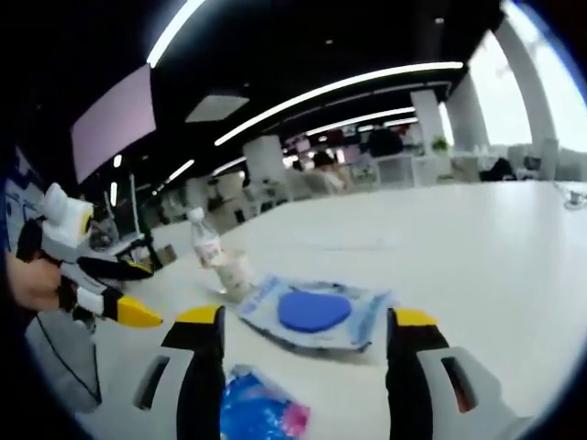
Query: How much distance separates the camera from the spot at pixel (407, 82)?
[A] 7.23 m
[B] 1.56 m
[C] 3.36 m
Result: C
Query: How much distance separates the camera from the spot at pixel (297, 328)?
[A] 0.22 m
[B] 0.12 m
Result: A
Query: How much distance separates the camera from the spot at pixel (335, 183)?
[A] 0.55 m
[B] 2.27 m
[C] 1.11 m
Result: B
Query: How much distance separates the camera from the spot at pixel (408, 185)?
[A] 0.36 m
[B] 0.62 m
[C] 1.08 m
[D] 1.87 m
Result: D
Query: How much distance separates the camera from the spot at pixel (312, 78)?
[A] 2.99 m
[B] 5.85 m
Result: A
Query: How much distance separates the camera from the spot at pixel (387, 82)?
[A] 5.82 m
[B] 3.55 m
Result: B
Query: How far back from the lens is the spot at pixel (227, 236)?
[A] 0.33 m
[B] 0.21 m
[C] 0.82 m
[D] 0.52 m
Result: C
